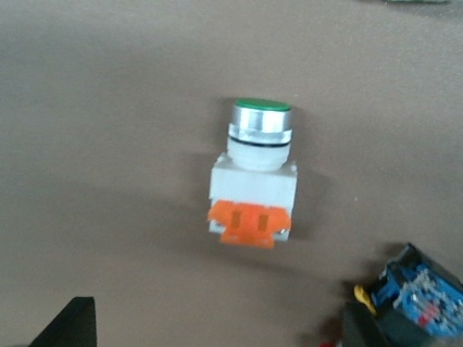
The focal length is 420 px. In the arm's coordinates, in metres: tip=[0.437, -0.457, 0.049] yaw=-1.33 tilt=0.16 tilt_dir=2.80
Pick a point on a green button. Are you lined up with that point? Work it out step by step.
Green button: pixel (261, 104)
Where the gripper would land: (237, 260)
Offset right in the image ≈ 0.014 m
Offset up in the image ≈ 0.083 m
Image right, in the arm's axes = (cos(yaw), sin(yaw)) = (cos(-1.33), sin(-1.33)) = (0.238, -0.971)
Image up, in the arm's axes = (-sin(yaw), cos(yaw)) = (0.971, 0.238)
Move = offset right * image right + offset up * image up = 0.014 * (0.238, -0.971) + 0.083 * (0.971, 0.238) = (0.084, 0.006) m
New position = tip + move = (0.437, -0.457) + (0.084, 0.006) = (0.521, -0.451) m
Distance to move = sqrt(0.084^2 + 0.006^2) = 0.084 m
Lined up (within 0.02 m)? 0.084 >= 0.02, so no
